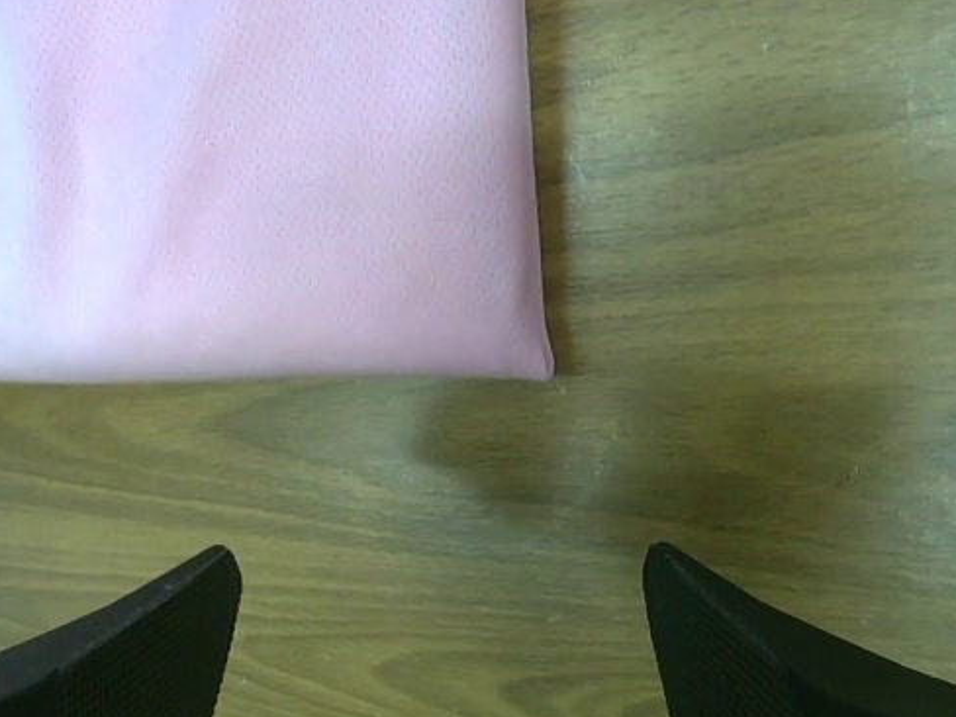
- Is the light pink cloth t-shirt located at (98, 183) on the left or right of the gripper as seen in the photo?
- Left
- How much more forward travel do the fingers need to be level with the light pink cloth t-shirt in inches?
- 2.6 inches
